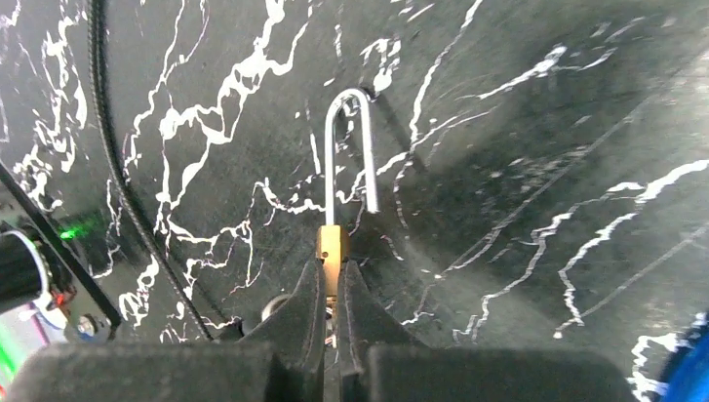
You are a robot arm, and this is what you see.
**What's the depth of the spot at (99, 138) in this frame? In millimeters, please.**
269 mm

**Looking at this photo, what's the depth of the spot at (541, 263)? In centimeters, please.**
15.0 cm

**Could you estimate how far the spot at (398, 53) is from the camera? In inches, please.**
6.1 in

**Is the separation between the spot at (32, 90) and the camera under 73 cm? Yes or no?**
Yes

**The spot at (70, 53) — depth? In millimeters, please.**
257 mm

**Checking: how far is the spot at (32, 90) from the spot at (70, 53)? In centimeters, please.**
6.7 cm

